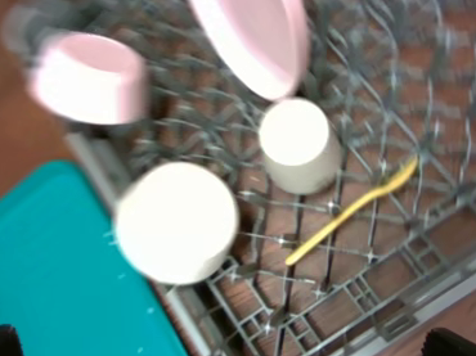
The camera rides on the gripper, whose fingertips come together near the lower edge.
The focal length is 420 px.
required lateral move for the yellow spoon at pixel [402, 176]: right
the white cup at pixel [296, 138] forward offset from the gripper tips along the gripper's pointing direction: 263 millimetres
sideways offset of the white cup at pixel [296, 138] from fingertips: 61 millimetres right
